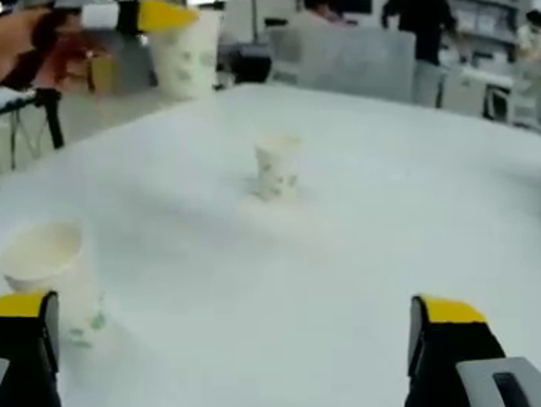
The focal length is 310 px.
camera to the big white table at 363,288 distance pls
299 mm from the camera.
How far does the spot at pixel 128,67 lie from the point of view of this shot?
Around 4585 mm.
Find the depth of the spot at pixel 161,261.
Approximately 324 mm.
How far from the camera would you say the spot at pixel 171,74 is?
The depth is 258 mm.
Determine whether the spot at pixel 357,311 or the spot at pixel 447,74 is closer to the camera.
Should be the spot at pixel 357,311.
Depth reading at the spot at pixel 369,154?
It's roughly 596 mm from the lens.
